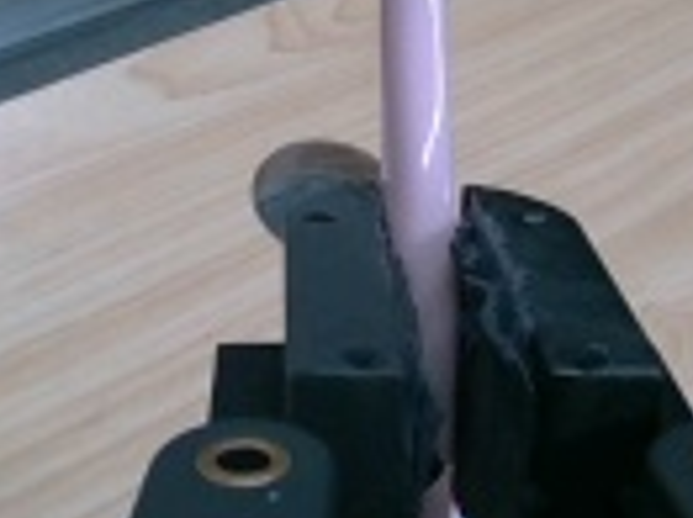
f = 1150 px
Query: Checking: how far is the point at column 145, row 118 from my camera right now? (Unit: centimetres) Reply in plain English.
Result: Approximately 38.0 centimetres.
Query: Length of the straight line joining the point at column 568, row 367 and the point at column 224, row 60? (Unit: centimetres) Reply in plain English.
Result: 34.1 centimetres or so.
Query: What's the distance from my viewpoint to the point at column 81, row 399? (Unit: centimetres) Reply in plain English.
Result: Estimated at 31.3 centimetres.
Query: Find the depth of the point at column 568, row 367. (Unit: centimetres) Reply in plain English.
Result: Estimated at 7.8 centimetres.
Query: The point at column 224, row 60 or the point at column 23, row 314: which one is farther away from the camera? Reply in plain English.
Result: The point at column 224, row 60, it's more distant.
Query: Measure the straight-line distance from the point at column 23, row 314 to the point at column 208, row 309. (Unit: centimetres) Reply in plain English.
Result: 5.3 centimetres
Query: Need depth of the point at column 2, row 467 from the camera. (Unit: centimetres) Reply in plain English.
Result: 29.6 centimetres.
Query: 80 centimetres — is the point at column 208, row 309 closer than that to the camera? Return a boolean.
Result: True
